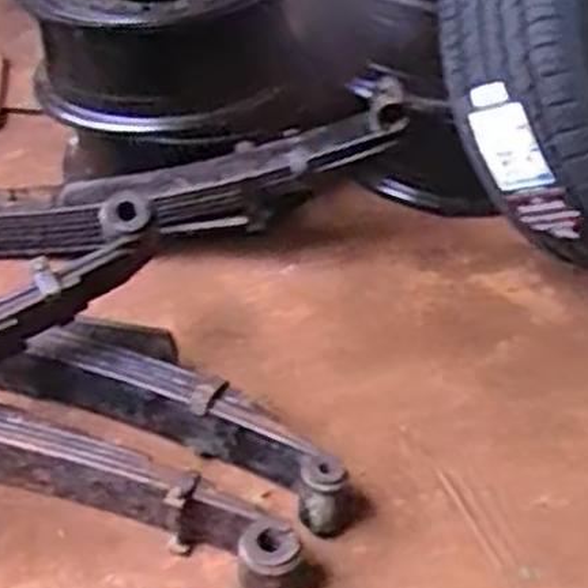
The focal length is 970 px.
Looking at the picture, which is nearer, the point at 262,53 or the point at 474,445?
the point at 474,445

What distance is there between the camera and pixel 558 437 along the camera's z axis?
4.006ft

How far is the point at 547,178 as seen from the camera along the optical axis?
119.6 cm

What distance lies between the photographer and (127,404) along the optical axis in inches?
44.77

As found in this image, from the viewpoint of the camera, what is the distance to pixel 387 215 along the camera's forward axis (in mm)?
1525

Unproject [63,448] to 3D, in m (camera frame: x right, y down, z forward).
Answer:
(-0.248, 0.165, 1.061)

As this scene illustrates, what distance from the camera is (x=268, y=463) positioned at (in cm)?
111.4

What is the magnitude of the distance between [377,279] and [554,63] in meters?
0.416

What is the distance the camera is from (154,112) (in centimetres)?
135.9

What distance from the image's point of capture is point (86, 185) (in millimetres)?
1394

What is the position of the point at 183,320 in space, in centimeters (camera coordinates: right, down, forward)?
(-15.3, 3.5, 135.0)

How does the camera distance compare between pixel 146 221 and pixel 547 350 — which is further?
pixel 547 350

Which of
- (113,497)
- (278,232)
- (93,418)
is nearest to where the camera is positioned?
(113,497)

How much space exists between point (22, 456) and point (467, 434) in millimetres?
519

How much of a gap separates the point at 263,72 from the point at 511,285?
474 millimetres

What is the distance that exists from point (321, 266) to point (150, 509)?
1.652 feet

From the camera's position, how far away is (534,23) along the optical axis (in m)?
1.128

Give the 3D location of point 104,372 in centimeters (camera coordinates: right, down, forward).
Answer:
(-21.9, 8.9, 113.6)

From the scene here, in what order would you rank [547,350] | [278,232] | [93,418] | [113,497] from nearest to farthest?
[113,497] < [93,418] < [547,350] < [278,232]

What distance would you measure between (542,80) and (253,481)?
57.7 centimetres

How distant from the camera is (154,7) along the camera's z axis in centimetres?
136.2

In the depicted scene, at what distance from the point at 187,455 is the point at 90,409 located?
0.125 meters

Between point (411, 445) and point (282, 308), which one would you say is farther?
point (282, 308)
